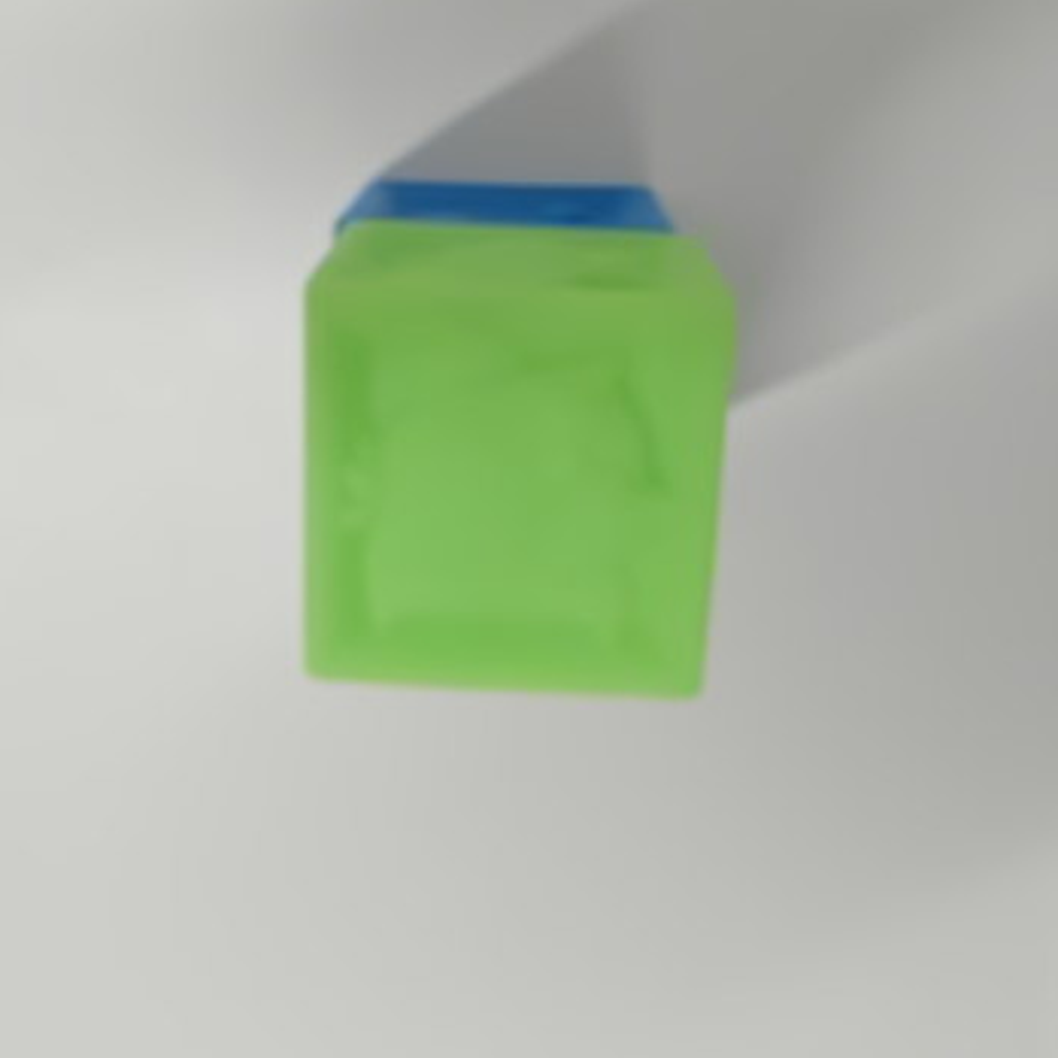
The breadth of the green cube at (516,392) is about 5.3 centimeters.
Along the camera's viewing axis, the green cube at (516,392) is 19.4 centimeters out.
